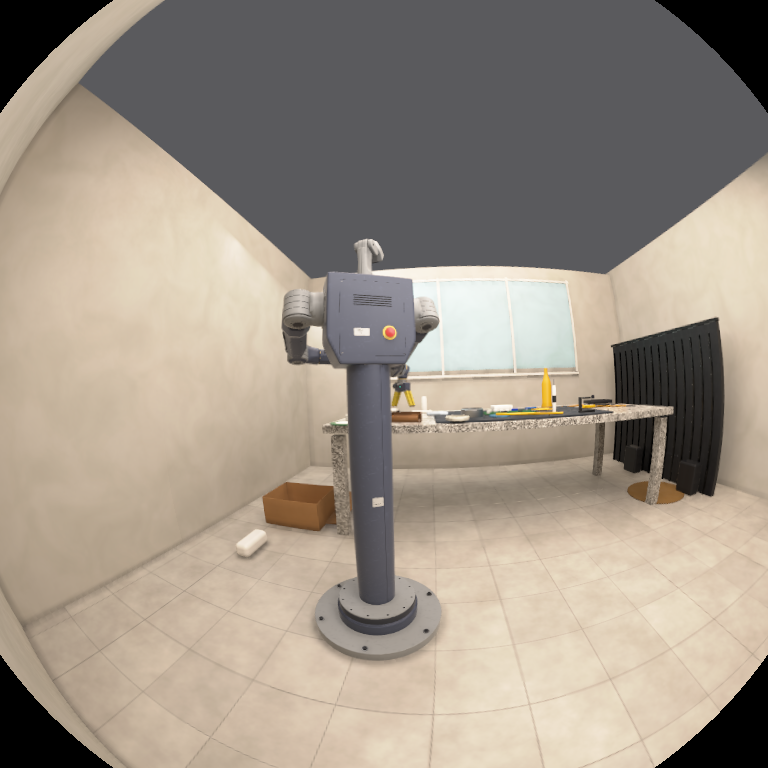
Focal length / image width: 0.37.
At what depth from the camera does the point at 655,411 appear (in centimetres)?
136.4

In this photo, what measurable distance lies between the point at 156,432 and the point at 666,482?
161.55 inches

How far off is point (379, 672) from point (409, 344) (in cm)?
117.5

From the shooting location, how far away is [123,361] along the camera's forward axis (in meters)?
1.068

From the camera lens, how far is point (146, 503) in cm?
112.5

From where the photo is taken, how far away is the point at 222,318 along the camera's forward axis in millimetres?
1960

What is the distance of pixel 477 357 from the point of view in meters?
3.286

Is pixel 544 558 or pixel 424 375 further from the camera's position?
pixel 424 375

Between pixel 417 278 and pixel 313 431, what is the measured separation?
7.854ft

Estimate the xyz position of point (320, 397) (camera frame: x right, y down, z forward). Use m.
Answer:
(-0.819, 0.174, 3.590)

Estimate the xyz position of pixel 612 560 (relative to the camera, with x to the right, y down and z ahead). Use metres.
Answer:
(1.254, 0.968, 0.974)

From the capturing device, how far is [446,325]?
10.993ft

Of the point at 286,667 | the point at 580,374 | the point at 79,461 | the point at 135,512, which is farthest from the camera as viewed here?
the point at 580,374

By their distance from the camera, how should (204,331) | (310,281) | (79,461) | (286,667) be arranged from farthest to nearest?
(310,281) > (204,331) > (79,461) > (286,667)

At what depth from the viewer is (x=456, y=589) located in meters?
1.091

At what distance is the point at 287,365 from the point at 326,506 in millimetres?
1748

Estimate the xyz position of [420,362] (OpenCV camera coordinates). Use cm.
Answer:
(44.0, -25.9, 339.1)

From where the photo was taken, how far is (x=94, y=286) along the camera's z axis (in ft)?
2.704

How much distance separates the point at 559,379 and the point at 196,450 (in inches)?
152.45

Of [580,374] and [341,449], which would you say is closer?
[341,449]

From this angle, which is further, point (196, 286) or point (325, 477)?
point (325, 477)

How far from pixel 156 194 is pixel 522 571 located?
3.080m

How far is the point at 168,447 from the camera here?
137.9 cm
